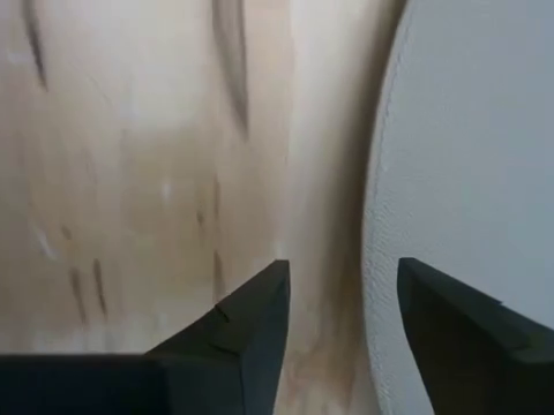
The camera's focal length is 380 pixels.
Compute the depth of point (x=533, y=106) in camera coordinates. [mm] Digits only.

185

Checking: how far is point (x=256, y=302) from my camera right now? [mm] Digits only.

76

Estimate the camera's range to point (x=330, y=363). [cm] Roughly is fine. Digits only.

15

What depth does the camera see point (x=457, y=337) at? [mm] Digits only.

69

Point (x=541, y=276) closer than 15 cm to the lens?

No.

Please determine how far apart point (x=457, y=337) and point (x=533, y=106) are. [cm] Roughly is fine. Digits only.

17

